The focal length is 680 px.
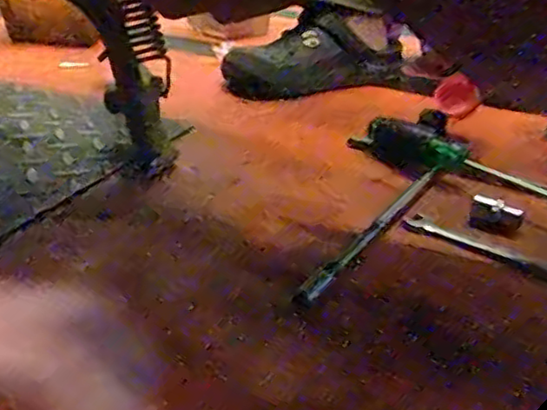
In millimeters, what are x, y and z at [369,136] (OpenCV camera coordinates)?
(95, -68, 670)

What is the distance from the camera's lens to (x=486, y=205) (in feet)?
1.80

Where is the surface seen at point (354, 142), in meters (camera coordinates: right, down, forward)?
(0.081, -0.063, 0.677)

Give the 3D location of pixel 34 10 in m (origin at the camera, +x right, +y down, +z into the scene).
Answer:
(-0.331, -0.269, 0.945)

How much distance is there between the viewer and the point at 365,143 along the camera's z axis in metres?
0.67

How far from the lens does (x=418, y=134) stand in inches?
25.10

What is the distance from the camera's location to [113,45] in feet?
1.85

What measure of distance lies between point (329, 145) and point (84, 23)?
440 mm

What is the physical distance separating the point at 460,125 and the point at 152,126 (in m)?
0.36

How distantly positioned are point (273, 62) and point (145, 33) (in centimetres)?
26.6

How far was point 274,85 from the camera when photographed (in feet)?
2.74

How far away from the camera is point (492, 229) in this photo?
533mm

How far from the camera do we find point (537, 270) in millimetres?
482

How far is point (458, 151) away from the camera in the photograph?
0.61m

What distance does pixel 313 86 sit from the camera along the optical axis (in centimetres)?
81.1
